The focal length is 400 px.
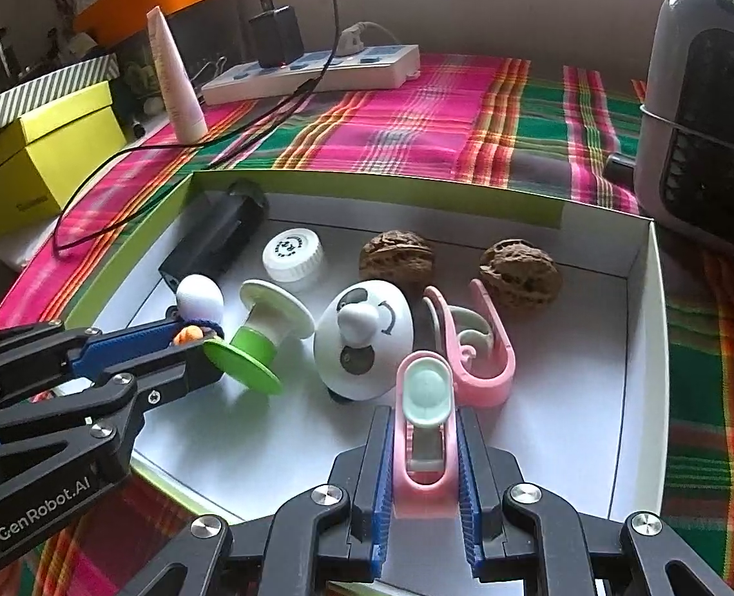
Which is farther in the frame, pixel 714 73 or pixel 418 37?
pixel 418 37

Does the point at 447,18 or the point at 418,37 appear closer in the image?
the point at 447,18

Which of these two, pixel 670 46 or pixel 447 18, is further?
pixel 447 18

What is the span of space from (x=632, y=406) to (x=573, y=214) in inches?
3.01

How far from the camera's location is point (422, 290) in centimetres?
15.1

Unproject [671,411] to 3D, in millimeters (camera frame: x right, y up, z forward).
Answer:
(109, -41, 108)

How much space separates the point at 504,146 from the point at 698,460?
20.9cm

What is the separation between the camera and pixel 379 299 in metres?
0.136

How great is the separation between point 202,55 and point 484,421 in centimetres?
61.4

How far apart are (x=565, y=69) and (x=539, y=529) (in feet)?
1.396

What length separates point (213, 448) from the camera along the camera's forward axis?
137 mm

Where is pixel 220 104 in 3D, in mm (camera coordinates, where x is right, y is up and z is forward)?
(-180, 229, 409)

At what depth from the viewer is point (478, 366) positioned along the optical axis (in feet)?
0.407

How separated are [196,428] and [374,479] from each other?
0.311ft

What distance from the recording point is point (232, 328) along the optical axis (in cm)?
17.2

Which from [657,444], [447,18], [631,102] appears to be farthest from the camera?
[447,18]

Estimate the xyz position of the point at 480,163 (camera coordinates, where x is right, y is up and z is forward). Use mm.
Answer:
(64, 79, 214)

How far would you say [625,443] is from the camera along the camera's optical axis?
101mm

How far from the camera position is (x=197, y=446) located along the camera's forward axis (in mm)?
139

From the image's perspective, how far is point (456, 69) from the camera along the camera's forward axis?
34.5 cm

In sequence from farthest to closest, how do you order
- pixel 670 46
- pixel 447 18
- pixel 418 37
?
pixel 418 37 > pixel 447 18 > pixel 670 46

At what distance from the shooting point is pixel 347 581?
63 mm
